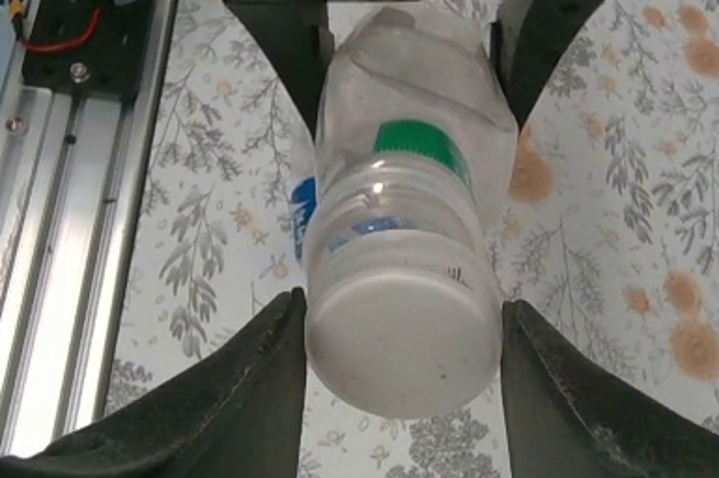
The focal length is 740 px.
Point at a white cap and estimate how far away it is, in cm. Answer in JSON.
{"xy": [404, 307], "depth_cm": 13.8}
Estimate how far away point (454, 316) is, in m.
0.140
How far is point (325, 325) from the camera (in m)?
0.140
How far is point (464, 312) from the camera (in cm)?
14.0
